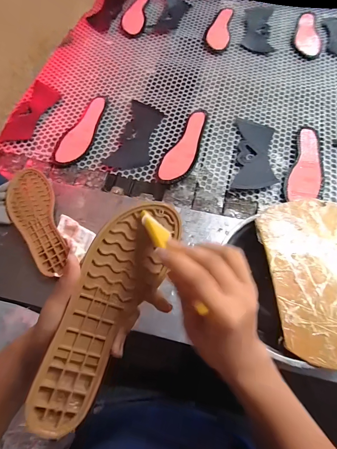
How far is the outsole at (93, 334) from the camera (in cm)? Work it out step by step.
Edge pixels: (160, 203), (29, 432)
Physical size: about 26.7 cm
Apparent size = sqrt((160 - 29)^2 + (432 - 203)^2) = 264 px
Focal length: about 260 px
Distance = focal length * physical size / apparent size = 260 * 26.7 / 264 = 26.3 cm
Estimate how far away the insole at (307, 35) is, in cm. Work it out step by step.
Edge pixels: (303, 13), (314, 58)
Physical size: about 13.9 cm
Apparent size = sqrt((314 - 303)^2 + (58 - 13)^2) = 46 px
Distance = focal length * physical size / apparent size = 260 * 13.9 / 46 = 78.6 cm
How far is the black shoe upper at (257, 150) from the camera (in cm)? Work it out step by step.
Edge pixels: (250, 121), (246, 190)
Physical size: about 16.0 cm
Apparent size = sqrt((250 - 246)^2 + (190 - 121)^2) = 69 px
Distance = focal length * physical size / apparent size = 260 * 16.0 / 69 = 60.3 cm
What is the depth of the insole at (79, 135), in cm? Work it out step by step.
Edge pixels: (105, 99), (54, 164)
Physical size: about 20.3 cm
Apparent size = sqrt((105 - 54)^2 + (164 - 99)^2) = 83 px
Distance = focal length * physical size / apparent size = 260 * 20.3 / 83 = 63.6 cm
